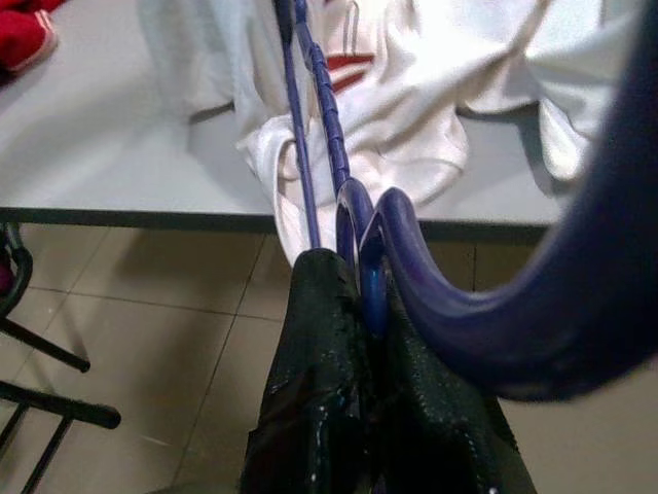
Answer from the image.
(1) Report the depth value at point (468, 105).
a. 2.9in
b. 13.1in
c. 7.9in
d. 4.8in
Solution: c
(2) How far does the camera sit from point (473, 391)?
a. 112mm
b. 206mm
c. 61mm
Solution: c
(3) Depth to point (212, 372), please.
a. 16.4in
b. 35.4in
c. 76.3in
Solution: b
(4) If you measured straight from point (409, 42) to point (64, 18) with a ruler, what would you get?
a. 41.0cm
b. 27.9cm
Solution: a
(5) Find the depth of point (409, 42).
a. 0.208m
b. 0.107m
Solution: a
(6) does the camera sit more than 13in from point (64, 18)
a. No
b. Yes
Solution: b
